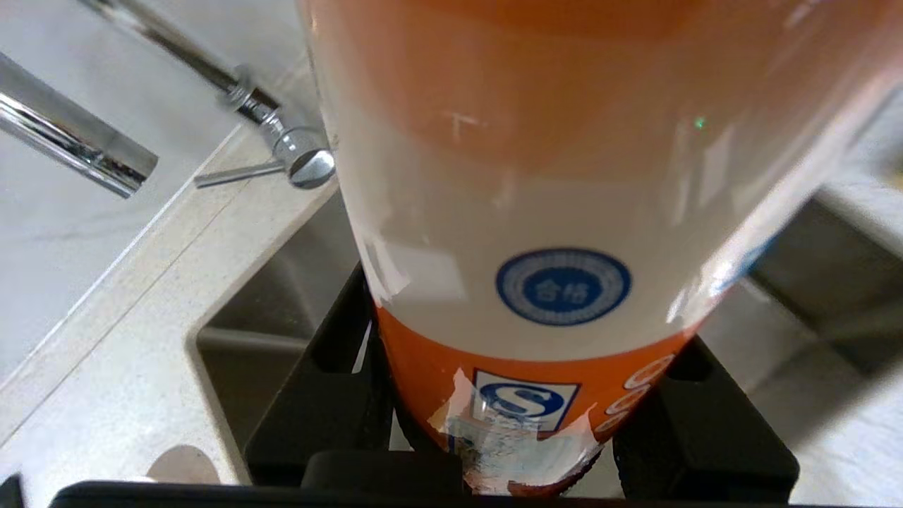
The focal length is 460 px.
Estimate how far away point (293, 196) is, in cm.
49.7
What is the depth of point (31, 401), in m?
0.55
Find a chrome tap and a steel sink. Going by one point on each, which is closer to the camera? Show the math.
Chrome tap: at (70, 149), depth ≈ 18.4 cm
Steel sink: at (283, 289), depth ≈ 53.3 cm
Depths: 18.4 < 53.3
Closer: chrome tap
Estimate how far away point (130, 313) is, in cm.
53.5
